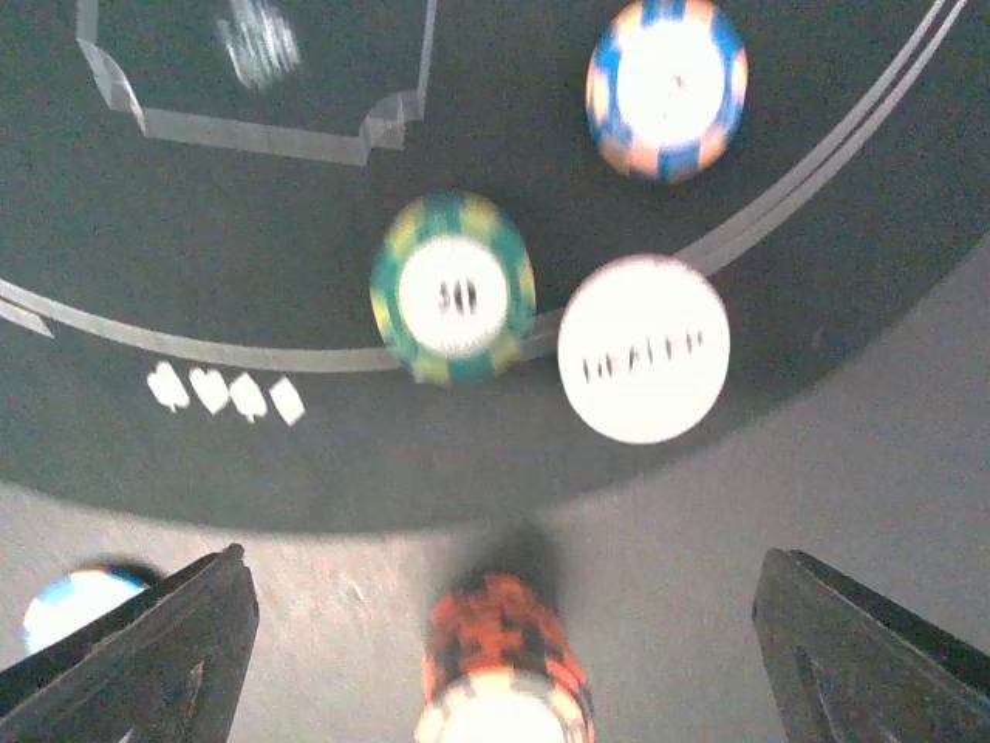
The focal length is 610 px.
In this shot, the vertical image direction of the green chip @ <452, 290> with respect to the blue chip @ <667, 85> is down.
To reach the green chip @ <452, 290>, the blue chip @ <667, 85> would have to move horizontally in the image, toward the left.
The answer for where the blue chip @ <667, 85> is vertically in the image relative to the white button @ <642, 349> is up.
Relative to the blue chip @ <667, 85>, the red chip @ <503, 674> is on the left in the image.
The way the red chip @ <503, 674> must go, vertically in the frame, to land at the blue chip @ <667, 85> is up.
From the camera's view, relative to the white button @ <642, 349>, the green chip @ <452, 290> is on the left.
